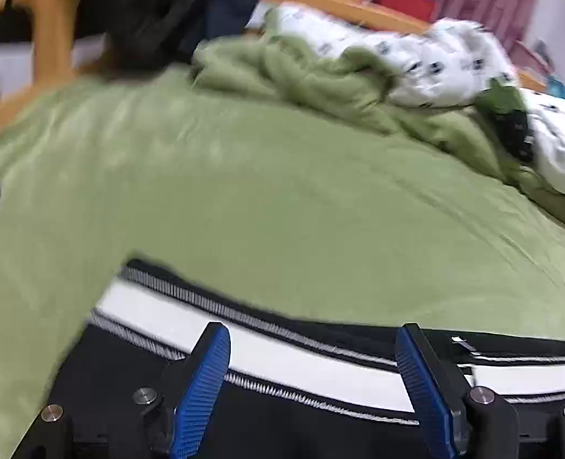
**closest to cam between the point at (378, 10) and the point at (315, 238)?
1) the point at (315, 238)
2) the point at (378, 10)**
1

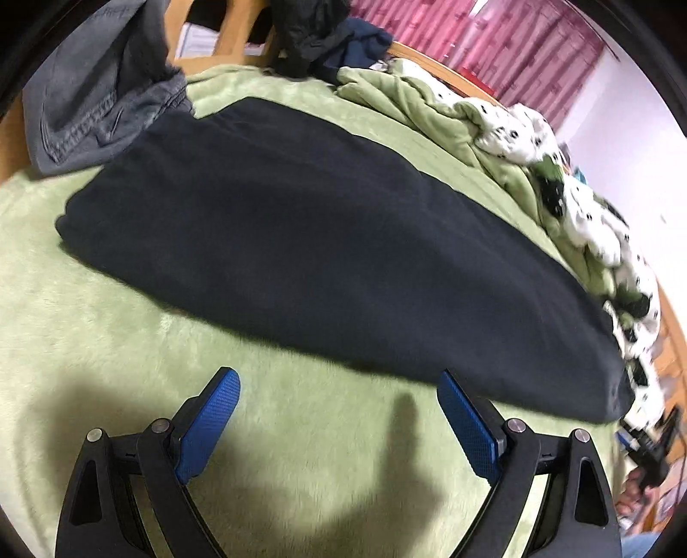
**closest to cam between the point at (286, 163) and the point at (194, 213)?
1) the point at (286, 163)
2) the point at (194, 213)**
2

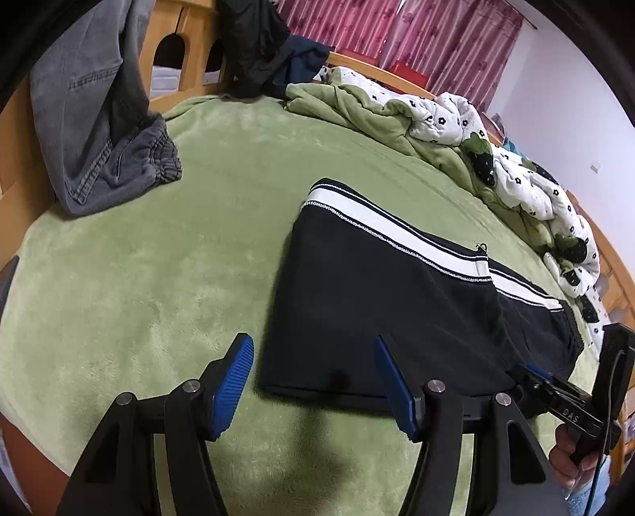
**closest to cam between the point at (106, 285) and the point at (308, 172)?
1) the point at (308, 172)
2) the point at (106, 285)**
2

